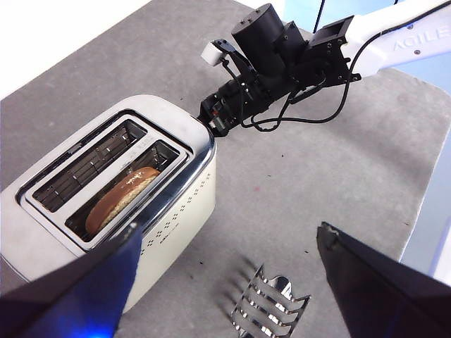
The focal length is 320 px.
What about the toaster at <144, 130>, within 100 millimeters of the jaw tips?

No.

